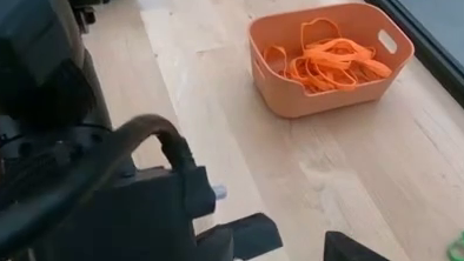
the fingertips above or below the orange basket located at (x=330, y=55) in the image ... Below.
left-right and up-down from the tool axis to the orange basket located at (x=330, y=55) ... 7cm to the right / 4cm up.
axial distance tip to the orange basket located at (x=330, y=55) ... 31cm.
